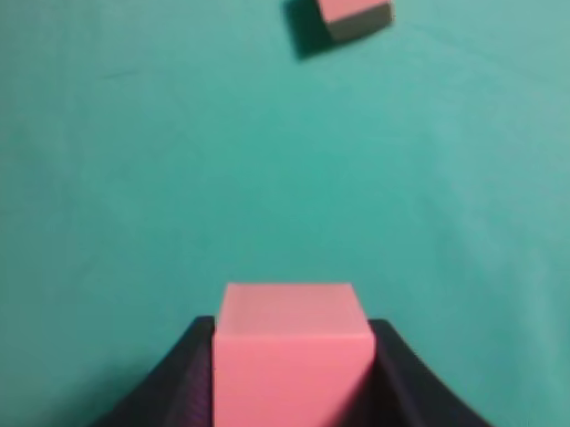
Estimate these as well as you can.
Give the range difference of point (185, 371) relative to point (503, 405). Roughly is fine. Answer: -15cm
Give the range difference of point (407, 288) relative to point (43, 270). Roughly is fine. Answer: -4cm
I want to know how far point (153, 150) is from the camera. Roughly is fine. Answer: 28cm
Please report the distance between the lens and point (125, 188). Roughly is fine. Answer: 28cm
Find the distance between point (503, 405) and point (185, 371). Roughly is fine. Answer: 20cm
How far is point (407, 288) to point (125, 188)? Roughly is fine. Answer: 15cm
